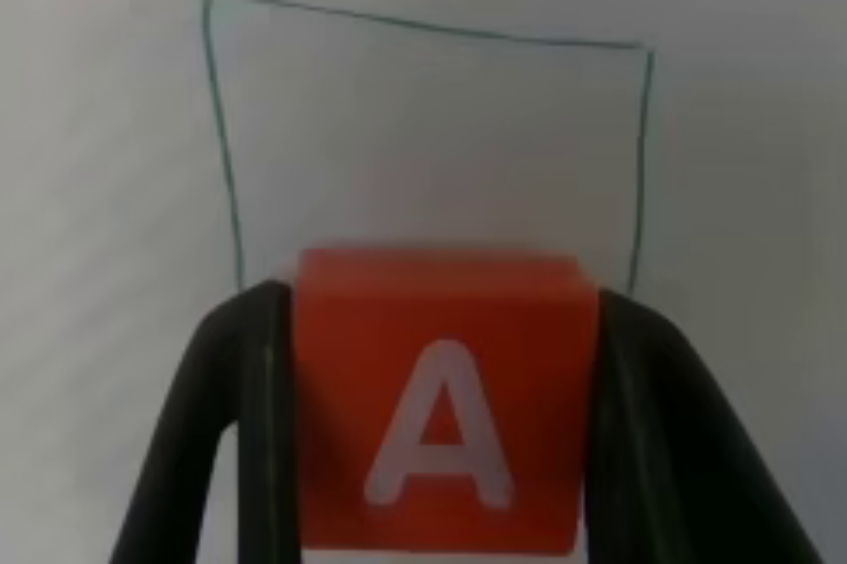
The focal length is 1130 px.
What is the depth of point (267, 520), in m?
0.09
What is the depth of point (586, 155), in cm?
12.5
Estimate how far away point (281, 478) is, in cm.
9.7
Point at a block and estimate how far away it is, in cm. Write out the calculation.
Position in the image: (442, 334)
Opposite edges: (438, 552), (446, 251)
Apparent span = sqrt((446 - 438)^2 + (552 - 251)^2) = 301 px
Actual span ≈ 3.1 cm
Depth = focal length * actual span / apparent span = 1130 * 3.1 / 301 = 11.6 cm
